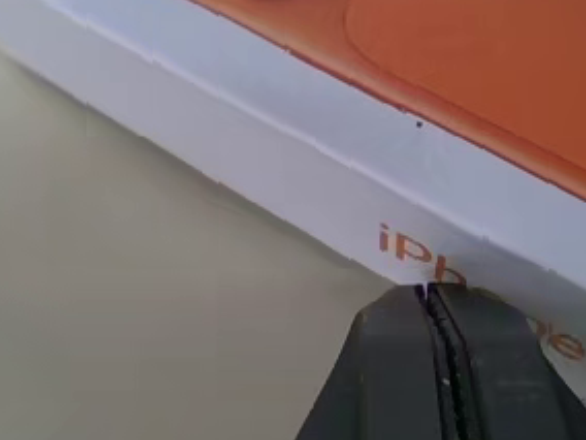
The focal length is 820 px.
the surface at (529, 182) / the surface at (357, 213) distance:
0.02 meters
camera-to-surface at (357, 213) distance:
0.10 meters
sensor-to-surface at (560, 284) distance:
0.08 meters
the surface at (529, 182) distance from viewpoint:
0.09 meters
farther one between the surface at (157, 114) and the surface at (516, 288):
The surface at (157, 114)
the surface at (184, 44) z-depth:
0.10 meters
